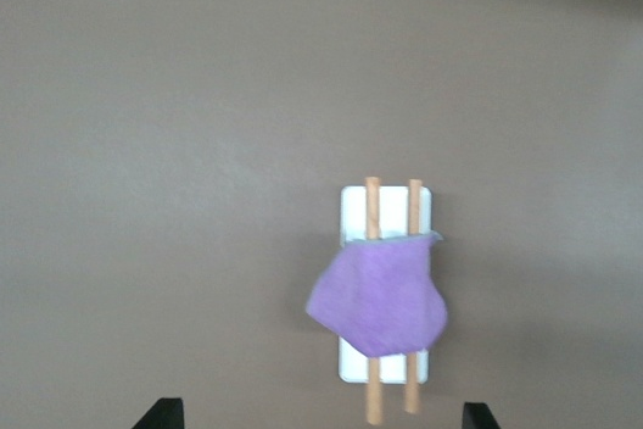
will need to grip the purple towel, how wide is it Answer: 13.3cm.
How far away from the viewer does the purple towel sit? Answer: 44.6cm.
